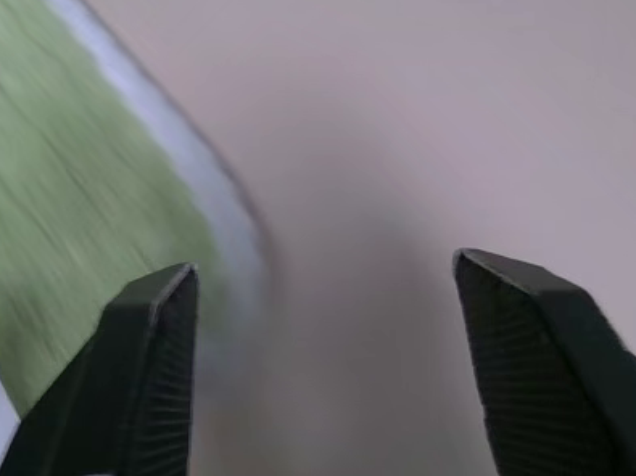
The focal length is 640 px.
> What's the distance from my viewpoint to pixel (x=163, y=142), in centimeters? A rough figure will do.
15 centimeters.
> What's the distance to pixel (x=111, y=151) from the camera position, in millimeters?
146 millimeters.
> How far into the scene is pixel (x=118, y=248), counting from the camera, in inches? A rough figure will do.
5 inches.
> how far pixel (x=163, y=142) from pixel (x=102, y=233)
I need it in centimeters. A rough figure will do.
3 centimeters.
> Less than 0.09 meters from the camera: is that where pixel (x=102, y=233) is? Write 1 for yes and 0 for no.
0
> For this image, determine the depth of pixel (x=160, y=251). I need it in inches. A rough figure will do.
5 inches.
